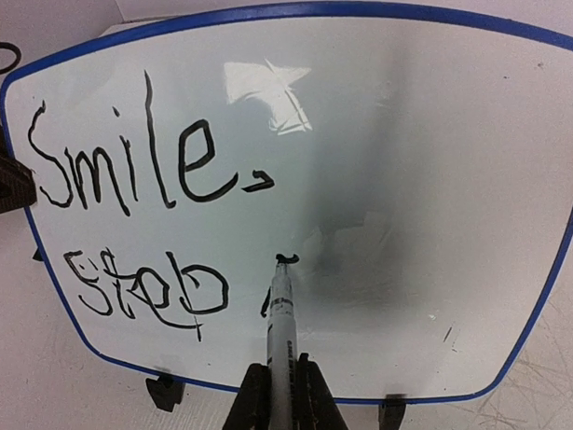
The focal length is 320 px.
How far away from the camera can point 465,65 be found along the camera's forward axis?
3.64 inches

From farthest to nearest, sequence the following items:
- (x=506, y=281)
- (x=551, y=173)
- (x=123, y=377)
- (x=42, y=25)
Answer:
1. (x=42, y=25)
2. (x=123, y=377)
3. (x=506, y=281)
4. (x=551, y=173)

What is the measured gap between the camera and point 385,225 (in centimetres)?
12.5

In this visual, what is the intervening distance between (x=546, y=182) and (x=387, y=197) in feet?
0.238

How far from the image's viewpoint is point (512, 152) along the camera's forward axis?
4.04 inches

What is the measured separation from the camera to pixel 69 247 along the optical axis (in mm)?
160

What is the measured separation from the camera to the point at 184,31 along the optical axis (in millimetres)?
102

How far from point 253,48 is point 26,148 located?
0.138 meters

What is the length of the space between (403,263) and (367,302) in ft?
0.087

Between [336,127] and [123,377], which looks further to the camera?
[123,377]

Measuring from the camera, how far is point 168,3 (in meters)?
0.564

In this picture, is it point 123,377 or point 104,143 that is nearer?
point 104,143

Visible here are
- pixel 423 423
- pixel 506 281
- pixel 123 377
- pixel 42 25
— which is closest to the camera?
pixel 506 281

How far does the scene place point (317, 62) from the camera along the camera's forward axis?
0.101 m

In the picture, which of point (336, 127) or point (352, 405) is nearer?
point (336, 127)

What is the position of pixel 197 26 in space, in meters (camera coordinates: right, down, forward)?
(-0.032, -0.069, 0.100)

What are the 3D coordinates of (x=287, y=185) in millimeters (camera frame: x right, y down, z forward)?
(0, -11, 123)

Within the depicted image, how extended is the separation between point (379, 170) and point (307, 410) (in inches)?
3.34

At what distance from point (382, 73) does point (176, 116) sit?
0.258 ft

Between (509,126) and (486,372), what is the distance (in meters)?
0.147

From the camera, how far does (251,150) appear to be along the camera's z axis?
4.70 inches

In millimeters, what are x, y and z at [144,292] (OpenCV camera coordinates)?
(-79, 43, 163)

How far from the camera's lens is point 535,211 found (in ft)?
0.362
